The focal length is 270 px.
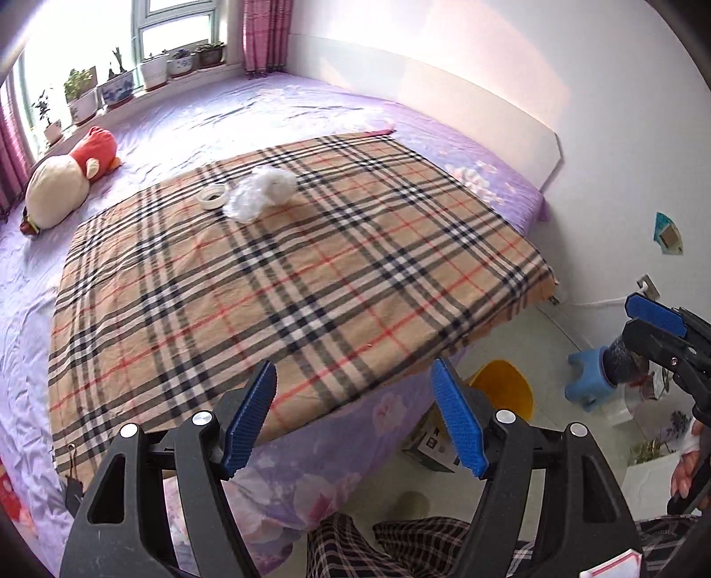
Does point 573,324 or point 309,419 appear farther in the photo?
point 573,324

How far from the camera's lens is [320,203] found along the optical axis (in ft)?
0.957

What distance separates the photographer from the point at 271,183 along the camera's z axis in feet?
0.822

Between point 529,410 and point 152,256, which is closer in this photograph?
point 152,256

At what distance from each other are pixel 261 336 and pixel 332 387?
6.5 centimetres

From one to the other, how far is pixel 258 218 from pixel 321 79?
1.625 m

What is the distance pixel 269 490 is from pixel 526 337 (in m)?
1.271

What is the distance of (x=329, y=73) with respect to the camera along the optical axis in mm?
1250

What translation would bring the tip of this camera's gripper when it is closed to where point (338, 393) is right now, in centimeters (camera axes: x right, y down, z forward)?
(-1.0, 3.2, 4.1)

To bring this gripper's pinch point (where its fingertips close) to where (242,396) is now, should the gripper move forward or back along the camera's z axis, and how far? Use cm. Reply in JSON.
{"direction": "back", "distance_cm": 4.4}

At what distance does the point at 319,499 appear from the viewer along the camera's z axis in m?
0.334

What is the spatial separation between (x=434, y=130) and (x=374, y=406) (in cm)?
114.8

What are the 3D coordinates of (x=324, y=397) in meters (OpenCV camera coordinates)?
(-0.019, 0.069, 0.169)

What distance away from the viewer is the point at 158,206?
27.8 cm

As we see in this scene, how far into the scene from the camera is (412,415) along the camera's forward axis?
0.448m

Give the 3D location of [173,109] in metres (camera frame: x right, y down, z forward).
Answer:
(-1.005, -1.021, 1.010)

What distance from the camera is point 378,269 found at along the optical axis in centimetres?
24.1

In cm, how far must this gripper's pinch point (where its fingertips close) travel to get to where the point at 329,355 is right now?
6.2

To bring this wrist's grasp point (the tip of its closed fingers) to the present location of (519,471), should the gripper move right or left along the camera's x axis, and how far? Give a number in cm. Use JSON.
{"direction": "right", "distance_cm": 4.3}

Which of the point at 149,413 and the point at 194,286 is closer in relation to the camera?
the point at 149,413

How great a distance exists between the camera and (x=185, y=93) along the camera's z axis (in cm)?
109.7

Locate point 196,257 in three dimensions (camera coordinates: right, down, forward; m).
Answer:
(-0.151, -0.033, 0.229)

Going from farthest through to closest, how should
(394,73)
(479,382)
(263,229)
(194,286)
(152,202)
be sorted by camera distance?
(394,73), (479,382), (152,202), (263,229), (194,286)

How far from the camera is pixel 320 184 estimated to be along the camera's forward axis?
316 millimetres

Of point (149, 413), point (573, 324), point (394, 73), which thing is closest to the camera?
point (149, 413)

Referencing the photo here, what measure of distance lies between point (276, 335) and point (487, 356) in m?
1.079

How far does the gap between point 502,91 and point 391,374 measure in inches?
48.42
